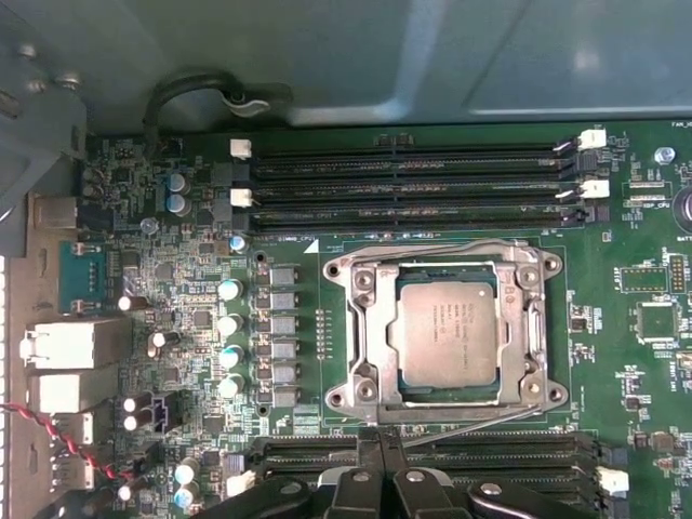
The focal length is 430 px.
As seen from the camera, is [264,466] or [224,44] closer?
[224,44]

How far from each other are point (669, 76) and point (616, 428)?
0.141m

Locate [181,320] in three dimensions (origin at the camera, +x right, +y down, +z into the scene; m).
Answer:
(-0.073, 0.025, 0.188)

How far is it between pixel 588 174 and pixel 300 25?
0.432 ft

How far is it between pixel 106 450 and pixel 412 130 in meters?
0.191

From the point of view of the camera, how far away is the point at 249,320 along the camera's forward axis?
18.7cm

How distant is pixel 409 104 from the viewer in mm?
174

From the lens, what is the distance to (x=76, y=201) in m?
0.165

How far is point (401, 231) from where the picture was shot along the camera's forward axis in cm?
18.6

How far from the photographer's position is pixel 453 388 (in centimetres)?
18.0

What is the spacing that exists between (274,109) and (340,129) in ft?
0.099

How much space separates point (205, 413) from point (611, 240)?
0.193 meters

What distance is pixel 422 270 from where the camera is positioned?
0.182 metres

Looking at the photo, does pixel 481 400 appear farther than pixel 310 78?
Yes

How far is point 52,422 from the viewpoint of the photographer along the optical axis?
0.554 feet

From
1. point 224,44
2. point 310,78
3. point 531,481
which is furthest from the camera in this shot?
point 531,481

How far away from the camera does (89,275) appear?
18.5cm

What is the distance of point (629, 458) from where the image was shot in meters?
0.181

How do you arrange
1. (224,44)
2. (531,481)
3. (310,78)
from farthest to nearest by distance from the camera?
(531,481), (310,78), (224,44)

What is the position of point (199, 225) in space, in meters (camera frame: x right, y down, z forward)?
(-0.065, -0.017, 0.189)

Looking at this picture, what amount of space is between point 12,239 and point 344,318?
13.0cm

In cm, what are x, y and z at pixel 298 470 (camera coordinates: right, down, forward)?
(-2.0, 8.7, 17.9)

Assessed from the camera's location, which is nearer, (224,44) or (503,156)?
(224,44)
